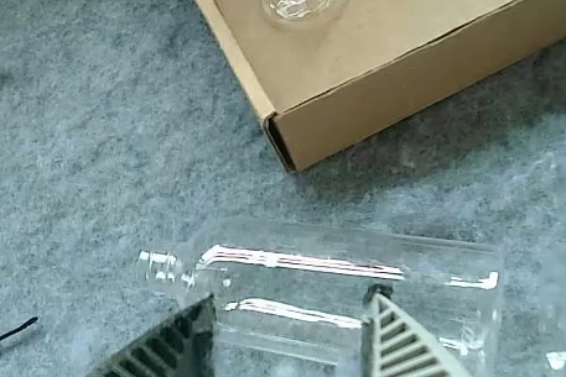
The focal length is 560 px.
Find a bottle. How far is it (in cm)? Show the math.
Position in the image: (287, 283)
Opposite edges: (138, 266), (498, 317)
Apparent size = sqrt((498 - 138)^2 + (317 - 266)^2) = 364 px
Actual size: about 12.8 cm
Distance from the camera = focal length * actual size / apparent size = 560 * 12.8 / 364 = 19.7 cm
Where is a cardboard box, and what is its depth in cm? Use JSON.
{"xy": [445, 10], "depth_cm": 21.1}
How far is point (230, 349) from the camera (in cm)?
19.7
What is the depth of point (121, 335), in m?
0.212
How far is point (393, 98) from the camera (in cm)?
18.3
